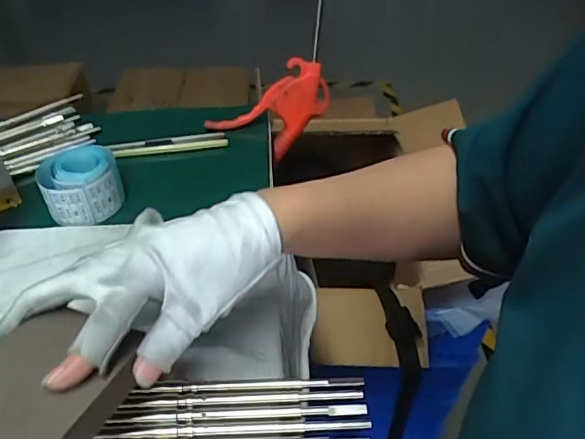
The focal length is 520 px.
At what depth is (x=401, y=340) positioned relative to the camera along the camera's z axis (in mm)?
599

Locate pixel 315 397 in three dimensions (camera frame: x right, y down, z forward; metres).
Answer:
(0.013, 0.108, 0.308)

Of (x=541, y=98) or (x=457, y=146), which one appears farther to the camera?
(x=457, y=146)

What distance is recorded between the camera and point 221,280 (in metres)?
0.273

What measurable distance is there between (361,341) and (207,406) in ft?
1.064

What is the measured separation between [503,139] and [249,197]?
0.153 metres

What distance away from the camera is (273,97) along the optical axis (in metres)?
0.536

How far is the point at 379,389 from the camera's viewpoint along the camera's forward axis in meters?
0.579

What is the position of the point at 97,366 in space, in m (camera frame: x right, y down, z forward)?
(-0.097, 0.073, 0.242)

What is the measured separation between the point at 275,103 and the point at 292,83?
0.026m

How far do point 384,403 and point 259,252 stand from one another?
36.4cm

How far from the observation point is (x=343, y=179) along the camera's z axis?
1.162ft

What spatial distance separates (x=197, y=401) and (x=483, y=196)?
0.217 metres

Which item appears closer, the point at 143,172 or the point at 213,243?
the point at 213,243

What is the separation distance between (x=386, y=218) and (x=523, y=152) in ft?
0.285

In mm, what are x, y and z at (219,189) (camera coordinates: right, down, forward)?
(-80, -30, 558)

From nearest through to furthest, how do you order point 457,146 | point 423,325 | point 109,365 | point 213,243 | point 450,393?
point 109,365, point 213,243, point 457,146, point 423,325, point 450,393

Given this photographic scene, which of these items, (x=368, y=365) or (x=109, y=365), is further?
(x=368, y=365)

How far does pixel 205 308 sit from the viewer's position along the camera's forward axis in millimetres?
271

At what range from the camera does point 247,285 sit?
28.4 centimetres

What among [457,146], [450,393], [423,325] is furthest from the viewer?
[450,393]

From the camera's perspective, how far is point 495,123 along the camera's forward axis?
351 millimetres

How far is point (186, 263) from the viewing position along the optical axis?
0.268 m
